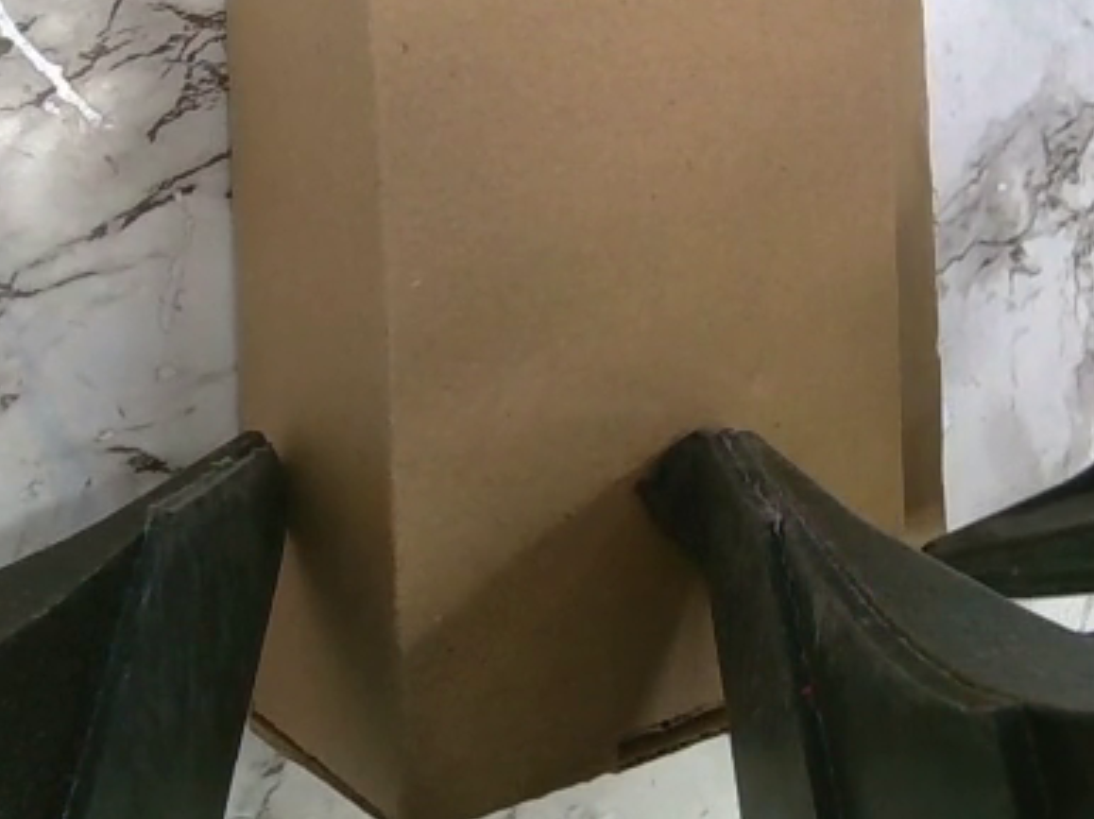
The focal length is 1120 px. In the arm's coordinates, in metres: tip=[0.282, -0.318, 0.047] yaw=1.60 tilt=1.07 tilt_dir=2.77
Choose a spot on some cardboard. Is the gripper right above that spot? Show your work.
Cardboard: pixel (579, 160)
Where the gripper would land: (489, 456)
Offset right in the image ≈ 0.002 m
Offset up in the image ≈ 0.037 m
Image right, in the arm's axes = (cos(yaw), sin(yaw)) = (cos(1.60), sin(1.60)) = (-0.029, 1.000)
Image up, in the arm's axes = (-sin(yaw), cos(yaw)) = (-1.000, -0.029)
Move = offset right × image right + offset up × image up = 0.002 × (-0.029, 1.000) + 0.037 × (-1.000, -0.029) = (-0.037, 0.001) m
Goal = tip + move = (0.282, -0.318) + (-0.037, 0.001) = (0.245, -0.317) m
Length of the move = √((-0.037)² + 0.001²) = 0.037 m
Lined up (within 0.02 m)? 0.037 ≥ 0.02, so no
